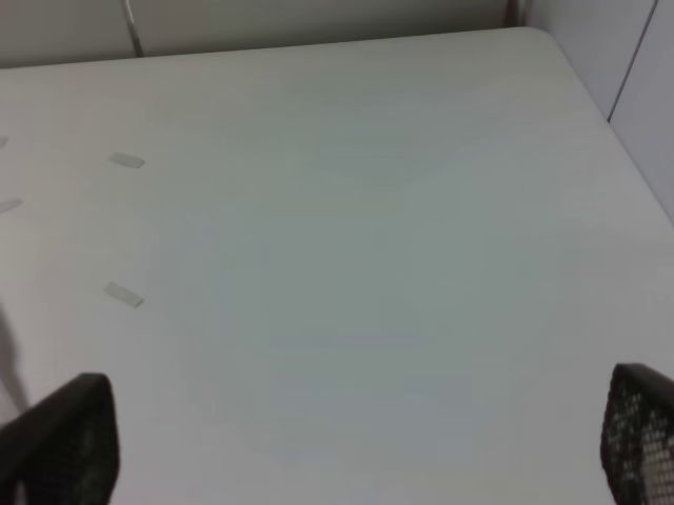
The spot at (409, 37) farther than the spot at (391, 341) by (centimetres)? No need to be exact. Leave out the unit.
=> 27
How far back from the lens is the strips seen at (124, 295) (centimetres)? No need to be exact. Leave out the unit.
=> 46
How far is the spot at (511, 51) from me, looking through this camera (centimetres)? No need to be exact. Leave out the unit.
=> 68
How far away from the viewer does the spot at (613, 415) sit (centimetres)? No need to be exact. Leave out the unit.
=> 12
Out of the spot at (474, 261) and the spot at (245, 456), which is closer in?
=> spot at (245, 456)
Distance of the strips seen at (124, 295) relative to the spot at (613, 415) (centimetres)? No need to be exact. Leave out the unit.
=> 40
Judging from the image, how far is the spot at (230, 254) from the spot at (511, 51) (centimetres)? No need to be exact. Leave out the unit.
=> 39
